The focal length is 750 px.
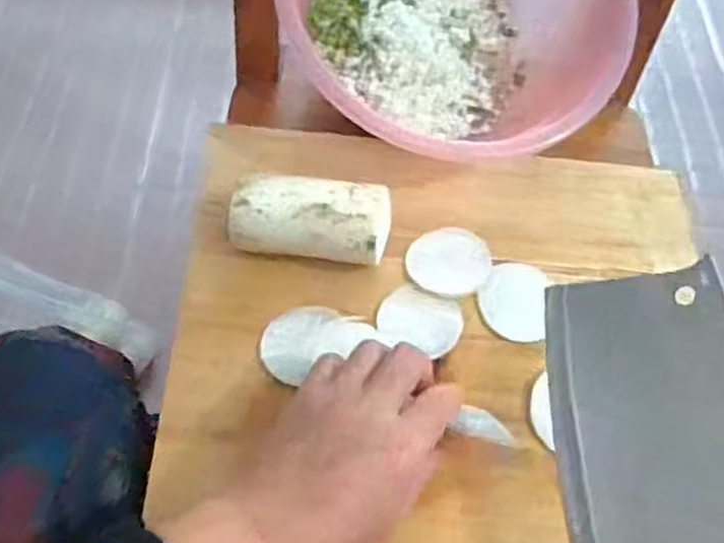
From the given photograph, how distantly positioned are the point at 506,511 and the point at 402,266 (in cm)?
16.8

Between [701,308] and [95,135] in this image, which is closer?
[701,308]

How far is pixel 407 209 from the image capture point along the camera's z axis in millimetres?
557

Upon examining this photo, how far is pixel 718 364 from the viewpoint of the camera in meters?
0.386

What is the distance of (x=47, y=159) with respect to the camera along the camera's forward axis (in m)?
1.130

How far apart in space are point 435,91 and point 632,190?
16.5 centimetres

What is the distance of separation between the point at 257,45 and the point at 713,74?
37.42 inches

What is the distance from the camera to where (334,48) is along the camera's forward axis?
56.1 centimetres

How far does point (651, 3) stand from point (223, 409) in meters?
0.410

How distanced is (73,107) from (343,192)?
826mm

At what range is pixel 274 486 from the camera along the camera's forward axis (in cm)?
37.2

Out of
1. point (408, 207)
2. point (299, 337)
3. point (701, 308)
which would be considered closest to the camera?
point (701, 308)

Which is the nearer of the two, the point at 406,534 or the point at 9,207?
the point at 406,534

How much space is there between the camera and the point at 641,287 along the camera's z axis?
0.412m

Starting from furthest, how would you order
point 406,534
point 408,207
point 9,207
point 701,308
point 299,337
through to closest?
point 9,207
point 408,207
point 299,337
point 406,534
point 701,308

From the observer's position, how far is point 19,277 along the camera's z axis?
2.614 ft

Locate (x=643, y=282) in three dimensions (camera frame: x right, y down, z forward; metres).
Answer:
(0.150, 0.005, 0.411)

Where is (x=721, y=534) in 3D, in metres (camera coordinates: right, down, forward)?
(0.166, 0.121, 0.369)

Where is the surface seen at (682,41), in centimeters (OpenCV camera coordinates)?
(55.8, -40.4, 131.6)

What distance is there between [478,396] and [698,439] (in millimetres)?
136

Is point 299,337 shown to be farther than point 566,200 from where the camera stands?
No

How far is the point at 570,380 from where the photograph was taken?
42.4cm

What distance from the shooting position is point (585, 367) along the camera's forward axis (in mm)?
420
